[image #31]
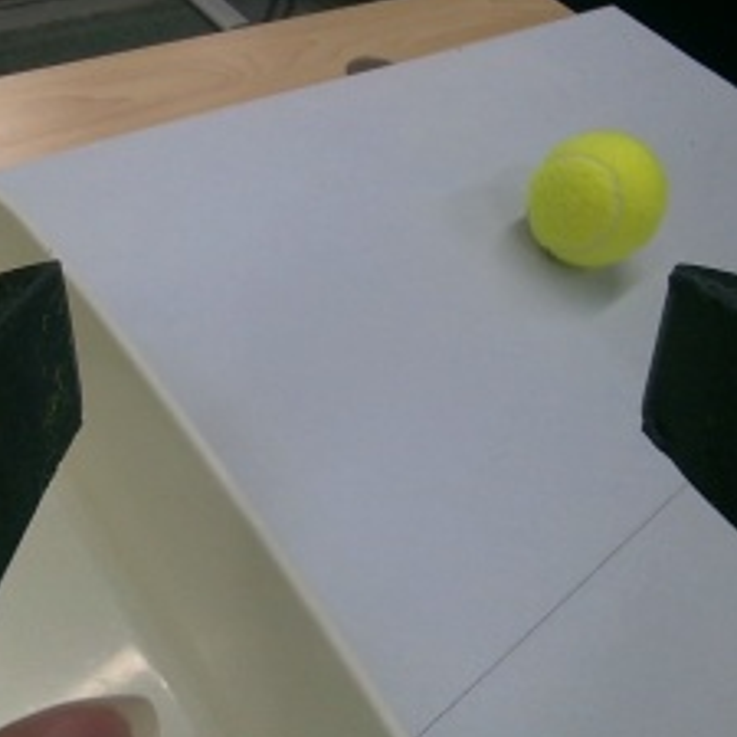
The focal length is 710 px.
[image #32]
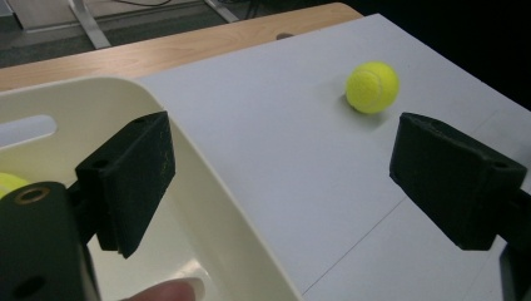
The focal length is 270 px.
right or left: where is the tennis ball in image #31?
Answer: Right
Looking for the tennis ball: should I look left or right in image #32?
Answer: Right
